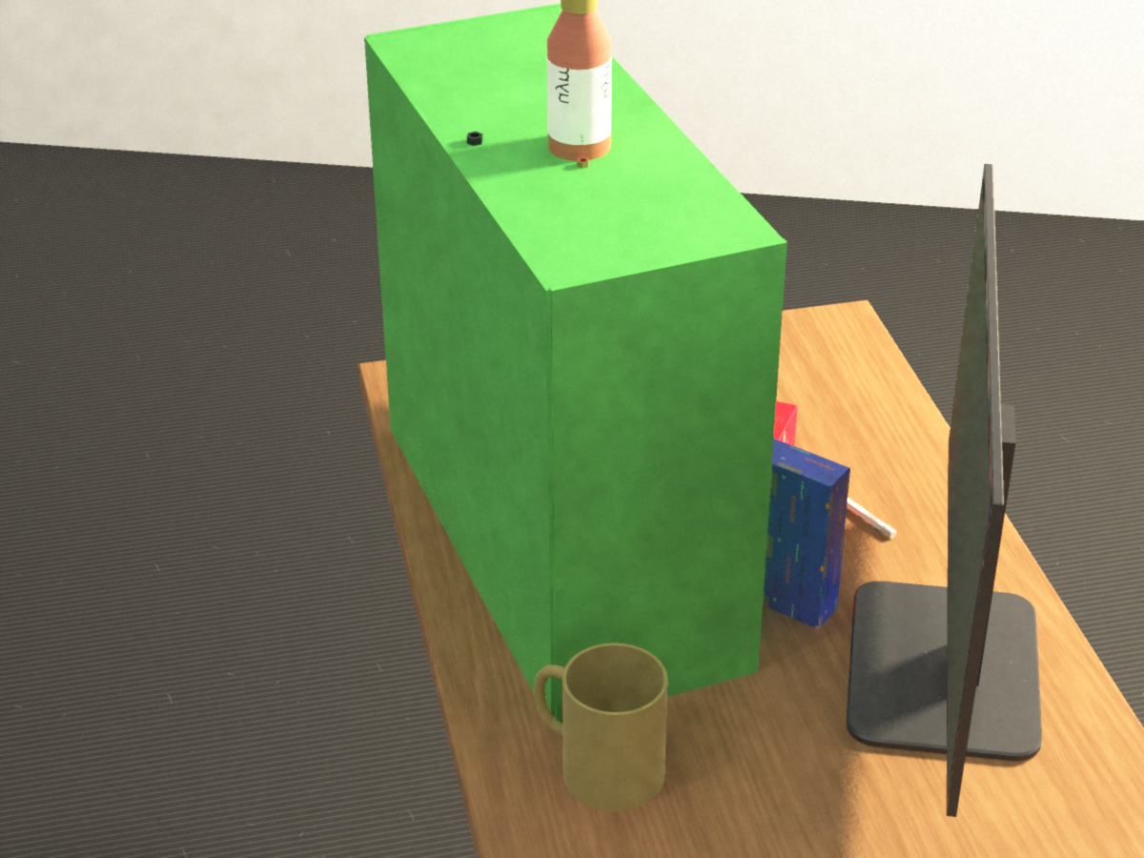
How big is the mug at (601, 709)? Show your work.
Physical size ≈ 13.8 cm
Edge pixels: (601, 644), (601, 809)
Apparent size = 809 - 644 = 165 px
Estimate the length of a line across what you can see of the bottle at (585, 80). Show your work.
Physical size ≈ 5.2 cm
Edge pixels: (547, 80), (610, 80)
Apparent size = 610 - 547 = 63 px
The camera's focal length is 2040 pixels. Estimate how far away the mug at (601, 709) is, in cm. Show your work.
Distance = focal length × physical size / apparent size = 2040 × 13.8 / 165 = 170.6 cm
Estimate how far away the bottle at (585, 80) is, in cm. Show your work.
Distance = focal length × physical size / apparent size = 2040 × 5.2 / 63 = 168.4 cm
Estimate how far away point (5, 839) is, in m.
2.897
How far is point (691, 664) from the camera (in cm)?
182.4
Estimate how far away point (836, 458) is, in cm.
212.9
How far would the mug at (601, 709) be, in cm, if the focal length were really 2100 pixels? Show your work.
Distance = focal length × physical size / apparent size = 2100 × 13.8 / 165 = 175.6 cm
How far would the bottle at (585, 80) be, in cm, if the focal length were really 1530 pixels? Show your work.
Distance = focal length × physical size / apparent size = 1530 × 5.2 / 63 = 126.3 cm
